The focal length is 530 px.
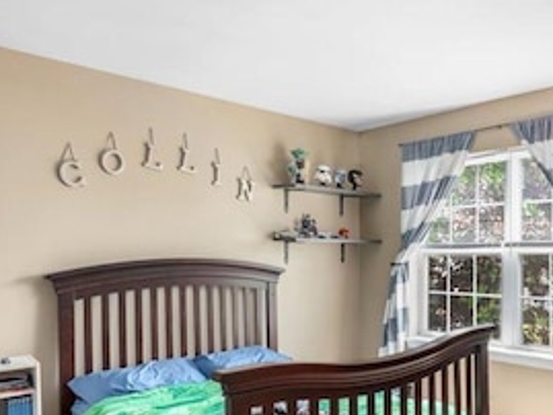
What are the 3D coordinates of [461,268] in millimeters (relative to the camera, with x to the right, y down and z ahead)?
(1468, 476, 3963)

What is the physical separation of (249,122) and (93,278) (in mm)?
1591

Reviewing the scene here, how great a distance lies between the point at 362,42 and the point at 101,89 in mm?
1721

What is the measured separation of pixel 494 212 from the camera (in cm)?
375

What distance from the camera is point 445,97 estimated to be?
3.71 metres

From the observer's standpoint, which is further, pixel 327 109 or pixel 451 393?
pixel 327 109

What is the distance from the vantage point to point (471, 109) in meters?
3.86

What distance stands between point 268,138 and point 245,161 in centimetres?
28

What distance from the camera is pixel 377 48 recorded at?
2.95 metres

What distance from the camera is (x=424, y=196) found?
4.08 m

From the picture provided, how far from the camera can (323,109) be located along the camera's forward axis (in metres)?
4.24

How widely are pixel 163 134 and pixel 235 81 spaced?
0.61 m

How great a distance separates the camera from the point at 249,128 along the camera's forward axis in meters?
4.26

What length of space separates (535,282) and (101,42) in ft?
9.97

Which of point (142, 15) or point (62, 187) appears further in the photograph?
point (62, 187)

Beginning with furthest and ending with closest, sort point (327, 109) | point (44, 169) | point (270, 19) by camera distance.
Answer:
point (327, 109) > point (44, 169) > point (270, 19)

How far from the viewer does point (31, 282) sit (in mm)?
3444

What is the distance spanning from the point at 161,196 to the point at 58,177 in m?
0.60

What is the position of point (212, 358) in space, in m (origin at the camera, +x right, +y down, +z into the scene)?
(-0.38, 1.01, 3.63)

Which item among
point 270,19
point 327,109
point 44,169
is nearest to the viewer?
point 270,19

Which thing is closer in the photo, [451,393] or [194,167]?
[451,393]

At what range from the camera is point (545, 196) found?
3.40 metres

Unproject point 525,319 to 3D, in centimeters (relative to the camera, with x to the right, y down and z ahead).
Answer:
(178, 80, 347)
